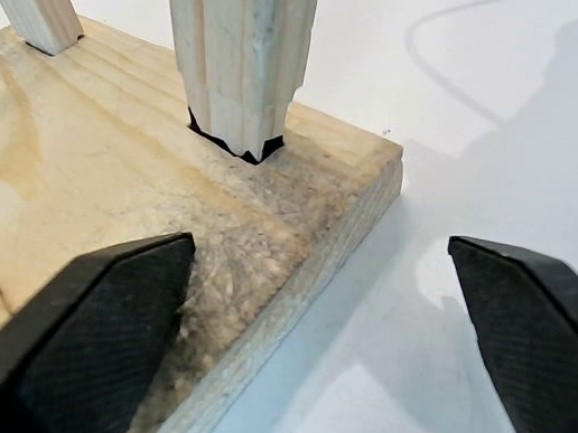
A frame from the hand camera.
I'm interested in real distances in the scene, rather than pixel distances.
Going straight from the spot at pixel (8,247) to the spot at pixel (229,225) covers 7 centimetres.
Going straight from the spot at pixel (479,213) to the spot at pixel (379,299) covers 5 centimetres.
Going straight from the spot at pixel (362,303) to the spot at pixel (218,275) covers 5 centimetres.
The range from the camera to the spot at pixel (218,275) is 10 centimetres.
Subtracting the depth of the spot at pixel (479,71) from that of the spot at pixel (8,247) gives -6 centimetres.
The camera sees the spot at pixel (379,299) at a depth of 11 centimetres.
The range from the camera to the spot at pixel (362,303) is 11 centimetres.
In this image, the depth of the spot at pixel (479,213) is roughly 12 centimetres.
